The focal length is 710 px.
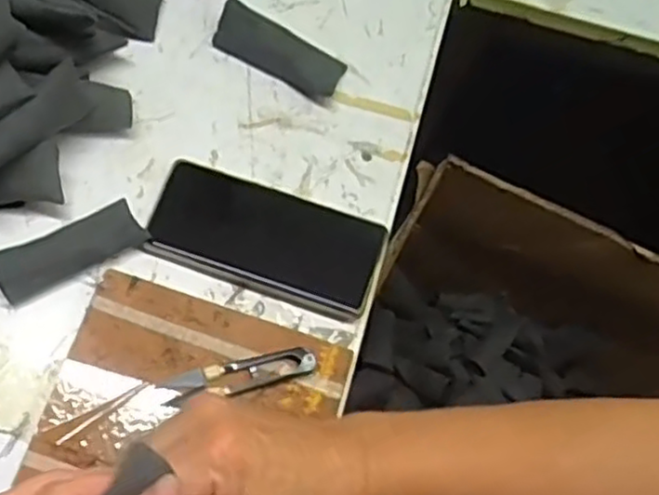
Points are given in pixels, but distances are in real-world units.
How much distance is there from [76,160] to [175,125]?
7.8 centimetres

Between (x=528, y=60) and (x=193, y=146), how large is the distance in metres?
0.34

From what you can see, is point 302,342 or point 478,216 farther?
point 478,216

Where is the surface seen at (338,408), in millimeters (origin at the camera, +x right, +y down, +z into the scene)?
(5, 105, 462)

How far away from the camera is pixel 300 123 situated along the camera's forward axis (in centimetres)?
54.8

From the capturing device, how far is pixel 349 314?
48.5 centimetres

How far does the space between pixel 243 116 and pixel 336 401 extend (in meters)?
0.23

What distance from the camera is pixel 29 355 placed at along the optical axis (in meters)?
0.44

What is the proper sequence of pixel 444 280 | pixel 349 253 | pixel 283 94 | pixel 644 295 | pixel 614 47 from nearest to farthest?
pixel 349 253
pixel 283 94
pixel 614 47
pixel 644 295
pixel 444 280

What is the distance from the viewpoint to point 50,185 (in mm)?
463

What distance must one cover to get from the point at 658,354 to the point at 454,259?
29.6cm

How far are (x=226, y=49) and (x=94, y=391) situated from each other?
284 millimetres

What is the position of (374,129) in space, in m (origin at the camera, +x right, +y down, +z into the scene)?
(0.032, -0.088, 0.555)

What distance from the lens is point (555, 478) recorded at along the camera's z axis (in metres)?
0.34

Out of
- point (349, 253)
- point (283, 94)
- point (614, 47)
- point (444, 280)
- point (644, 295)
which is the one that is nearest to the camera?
point (349, 253)

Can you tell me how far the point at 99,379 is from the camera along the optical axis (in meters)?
0.43

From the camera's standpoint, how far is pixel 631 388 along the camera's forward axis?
1091 mm

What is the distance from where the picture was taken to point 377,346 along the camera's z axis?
3.300 ft

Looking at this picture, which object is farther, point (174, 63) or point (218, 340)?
point (174, 63)

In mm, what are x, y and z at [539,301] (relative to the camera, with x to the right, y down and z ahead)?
(288, 79, 1047)

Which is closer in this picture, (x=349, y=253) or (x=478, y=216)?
(x=349, y=253)

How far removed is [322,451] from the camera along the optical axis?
311mm

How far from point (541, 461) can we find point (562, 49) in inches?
17.36
